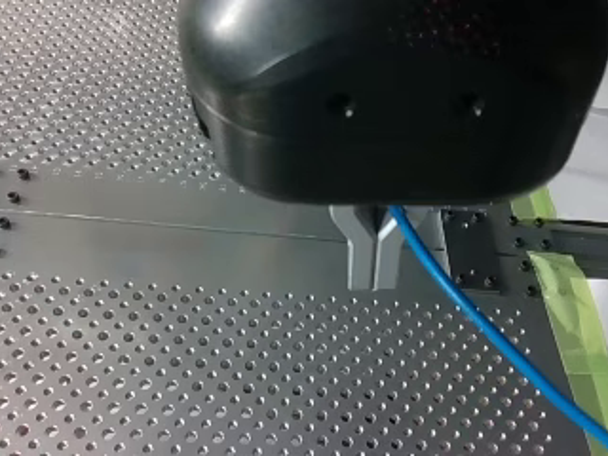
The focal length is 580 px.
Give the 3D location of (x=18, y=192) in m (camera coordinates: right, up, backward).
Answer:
(-0.268, 0.033, -0.560)

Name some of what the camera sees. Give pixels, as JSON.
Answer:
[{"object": "blue cable", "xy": [485, 325]}]

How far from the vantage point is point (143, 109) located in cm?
65.1

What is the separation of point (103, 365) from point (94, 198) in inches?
6.94

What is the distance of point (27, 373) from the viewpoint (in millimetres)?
453

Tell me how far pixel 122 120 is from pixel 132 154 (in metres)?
0.052

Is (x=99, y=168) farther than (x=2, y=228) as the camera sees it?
Yes

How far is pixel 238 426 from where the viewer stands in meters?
0.447

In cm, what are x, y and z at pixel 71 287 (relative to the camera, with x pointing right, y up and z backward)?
(-19.9, -5.1, -50.4)

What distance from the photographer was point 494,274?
566mm

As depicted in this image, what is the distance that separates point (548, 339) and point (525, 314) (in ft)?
0.099

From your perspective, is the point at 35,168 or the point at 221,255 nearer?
the point at 221,255

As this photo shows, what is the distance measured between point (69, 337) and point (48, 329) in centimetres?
1.9

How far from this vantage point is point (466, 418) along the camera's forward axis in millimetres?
474

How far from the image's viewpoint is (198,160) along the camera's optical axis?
61.5cm

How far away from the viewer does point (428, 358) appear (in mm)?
503

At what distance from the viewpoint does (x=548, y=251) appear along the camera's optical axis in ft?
1.975

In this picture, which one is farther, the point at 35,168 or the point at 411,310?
the point at 35,168
